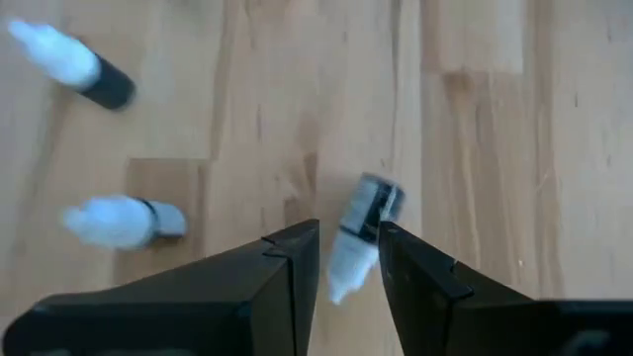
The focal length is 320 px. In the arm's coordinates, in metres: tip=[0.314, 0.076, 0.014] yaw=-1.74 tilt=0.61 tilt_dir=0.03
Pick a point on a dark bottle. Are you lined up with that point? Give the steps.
Dark bottle: at (368, 207)
Spot straight below the gripper: (354, 235)
Offset right in the picture ≈ 0.005 m
Offset up in the picture ≈ 0.010 m
Picture right, in the arm's axes = (cos(yaw), sin(yaw)) = (cos(-1.74), sin(-1.74)) = (-0.168, -0.986)
Picture up, in the arm's axes = (-sin(yaw), cos(yaw)) = (0.986, -0.168)
Move = offset right × picture right + offset up × picture up = 0.005 × (-0.168, -0.986) + 0.010 × (0.986, -0.168) = (0.009, -0.007) m
Target = tip + move = (0.314, 0.076) + (0.009, -0.007) = (0.323, 0.069) m
Length of the move = √(0.009² + (-0.007)²) = 0.011 m
Lined up (within 0.02 m)? 0.011 < 0.02, so yes
